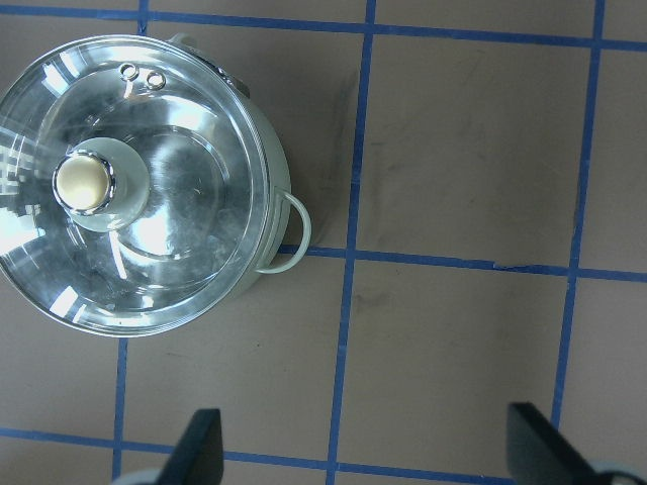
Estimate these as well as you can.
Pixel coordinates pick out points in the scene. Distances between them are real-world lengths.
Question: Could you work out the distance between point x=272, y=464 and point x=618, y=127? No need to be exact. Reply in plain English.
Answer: Just about 523 mm.

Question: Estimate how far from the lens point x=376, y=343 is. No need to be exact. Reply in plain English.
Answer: Roughly 513 mm.

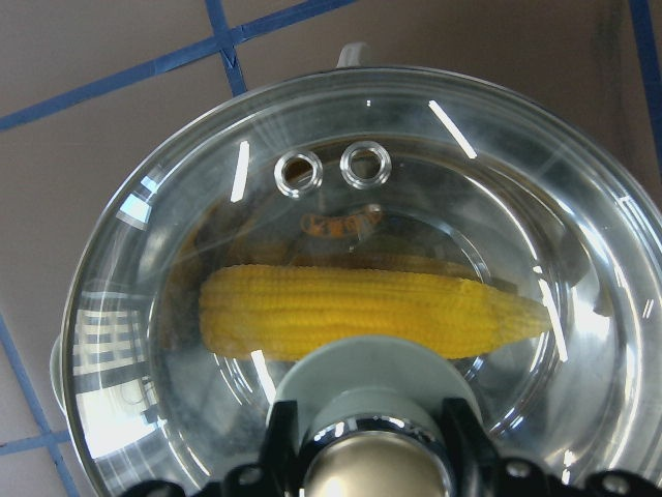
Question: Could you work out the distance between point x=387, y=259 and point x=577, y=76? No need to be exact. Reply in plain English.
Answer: Just about 164 mm.

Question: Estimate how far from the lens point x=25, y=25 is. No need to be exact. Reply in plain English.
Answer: Roughly 321 mm.

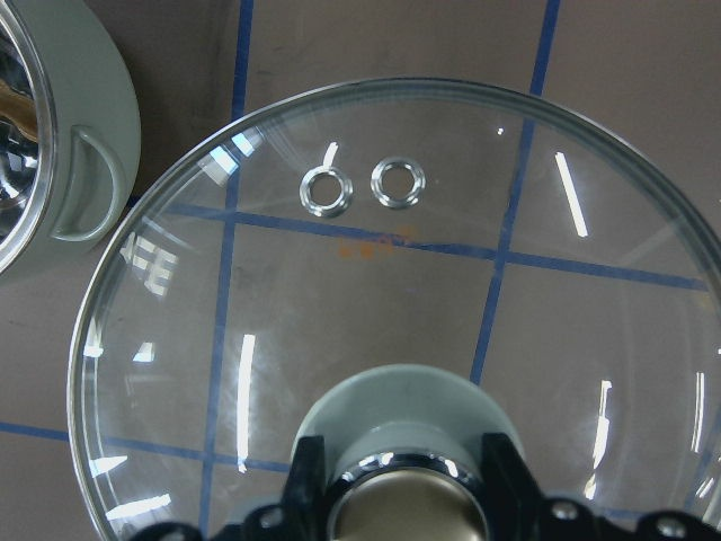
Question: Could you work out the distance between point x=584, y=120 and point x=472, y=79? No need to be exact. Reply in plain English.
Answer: Just about 285 mm.

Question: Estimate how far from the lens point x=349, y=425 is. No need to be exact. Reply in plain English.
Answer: Roughly 146 mm.

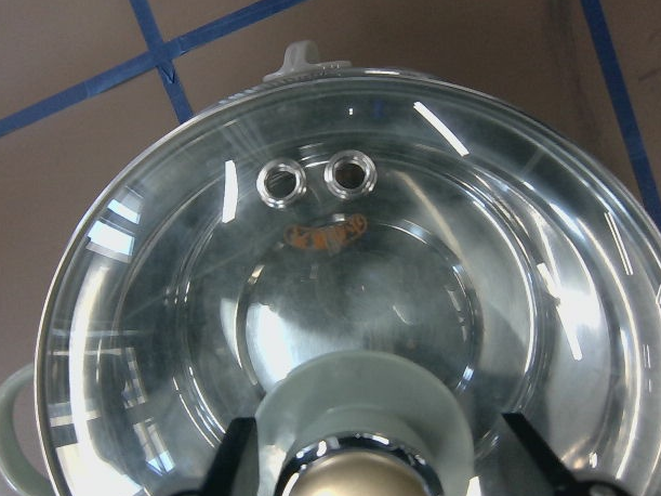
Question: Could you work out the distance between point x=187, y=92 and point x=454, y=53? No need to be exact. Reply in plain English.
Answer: Just about 160 mm.

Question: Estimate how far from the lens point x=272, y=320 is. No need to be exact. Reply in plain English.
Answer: Roughly 228 mm.

